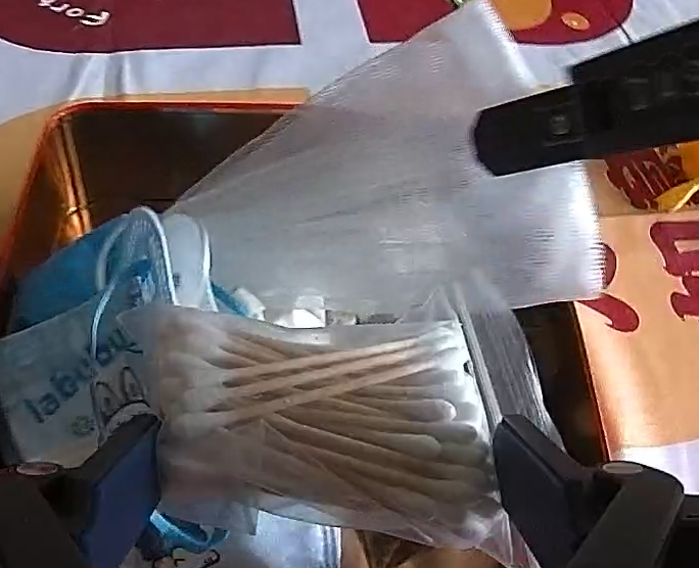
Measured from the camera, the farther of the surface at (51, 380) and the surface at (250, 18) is the surface at (250, 18).
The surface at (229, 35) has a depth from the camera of 413 millimeters.
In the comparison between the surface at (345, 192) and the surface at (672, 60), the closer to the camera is the surface at (672, 60).
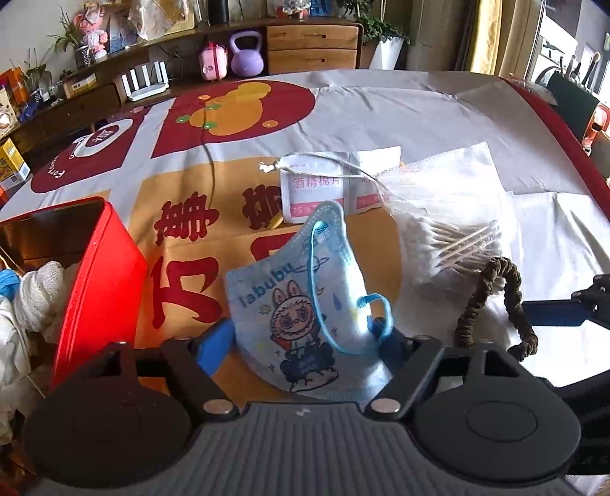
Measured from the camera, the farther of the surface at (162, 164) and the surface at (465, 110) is the surface at (465, 110).
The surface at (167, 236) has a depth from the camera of 199 millimeters.
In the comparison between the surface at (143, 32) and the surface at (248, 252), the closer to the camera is the surface at (248, 252).
